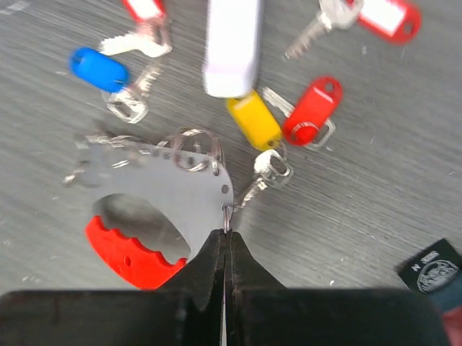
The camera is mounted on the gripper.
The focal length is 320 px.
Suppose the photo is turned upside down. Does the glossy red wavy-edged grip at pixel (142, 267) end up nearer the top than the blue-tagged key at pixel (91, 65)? yes
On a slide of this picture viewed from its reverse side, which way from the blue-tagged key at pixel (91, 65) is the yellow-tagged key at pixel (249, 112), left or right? left
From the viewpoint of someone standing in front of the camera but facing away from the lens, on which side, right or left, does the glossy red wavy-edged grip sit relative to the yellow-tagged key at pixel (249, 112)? left
